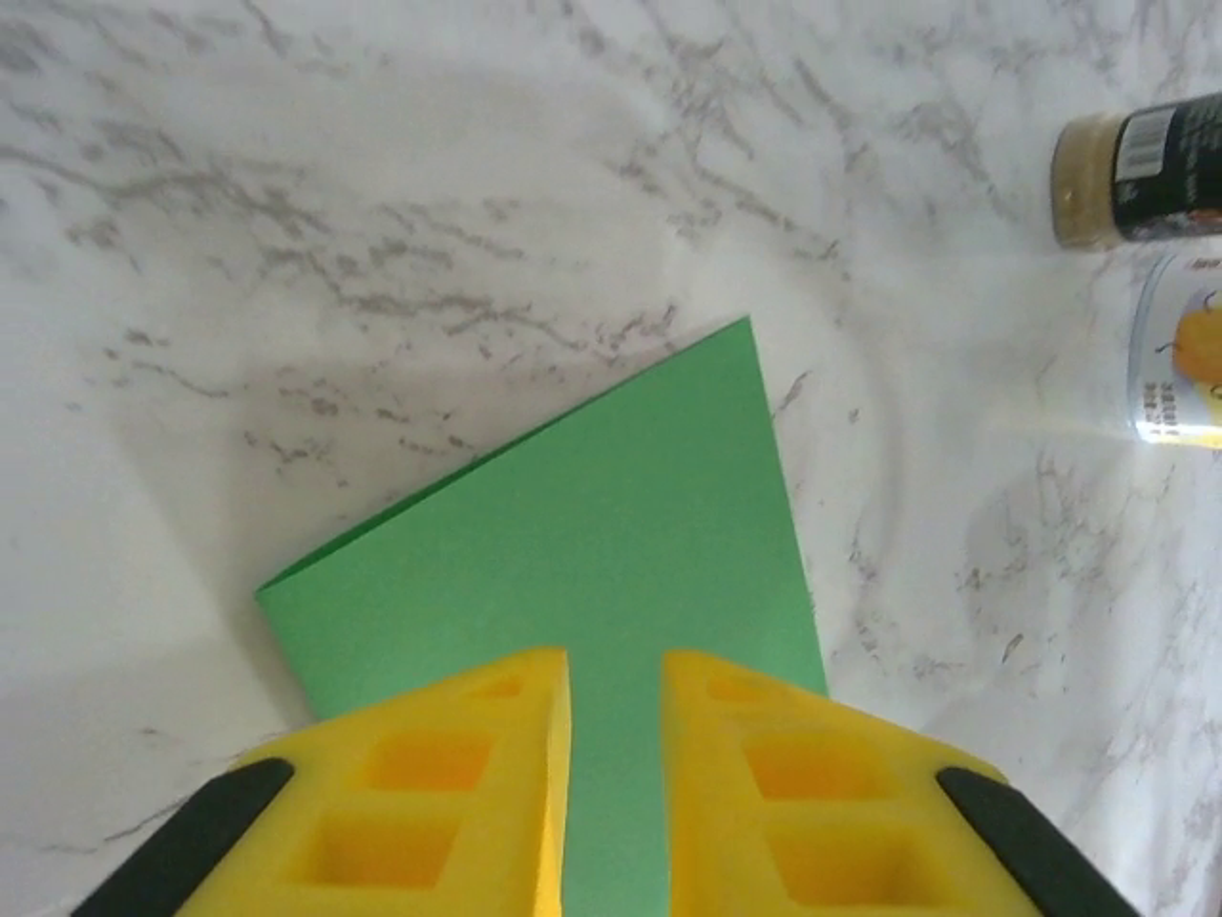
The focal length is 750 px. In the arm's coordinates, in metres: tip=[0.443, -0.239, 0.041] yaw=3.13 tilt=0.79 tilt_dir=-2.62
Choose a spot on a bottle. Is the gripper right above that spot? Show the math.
Bottle: at (1138, 176)
Spot straight below the gripper: (501, 627)
Error right in the picture: about 0.184 m
Error up in the picture: about 0.089 m
Picture right, in the arm's axes = (cos(yaw), sin(yaw)) = (cos(3.13), sin(3.13)) = (-1.000, 0.012)
Picture up, in the arm's axes = (-sin(yaw), cos(yaw)) = (-0.012, -1.000)
Move = error right * picture right + error up * picture up = 0.184 * (-1.000, 0.012) + 0.089 * (-0.012, -1.000) = (-0.185, -0.087) m
Target = tip + move = (0.443, -0.239) + (-0.185, -0.087) = (0.258, -0.326) m
Length of the move = sqrt((-0.185)^2 + (-0.087)^2) = 0.204 m
Lined up (within 0.02 m)? 0.204 >= 0.02, so no
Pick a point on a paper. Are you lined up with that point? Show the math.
Paper: at (621, 535)
Spot straight below the gripper: (501, 627)
Error right in the picture: about 0.024 m
Error up in the picture: about 0.010 m
Picture right, in the arm's axes = (cos(yaw), sin(yaw)) = (cos(3.13), sin(3.13)) = (-1.000, 0.012)
Picture up, in the arm's axes = (-sin(yaw), cos(yaw)) = (-0.012, -1.000)
Move = error right * picture right + error up * picture up = 0.024 * (-1.000, 0.012) + 0.010 * (-0.012, -1.000) = (-0.024, -0.010) m
Target = tip + move = (0.443, -0.239) + (-0.024, -0.010) = (0.419, -0.249) m
Length of the move = sqrt((-0.024)^2 + (-0.010)^2) = 0.026 m
Lined up (within 0.02 m)? 0.026 >= 0.02, so no
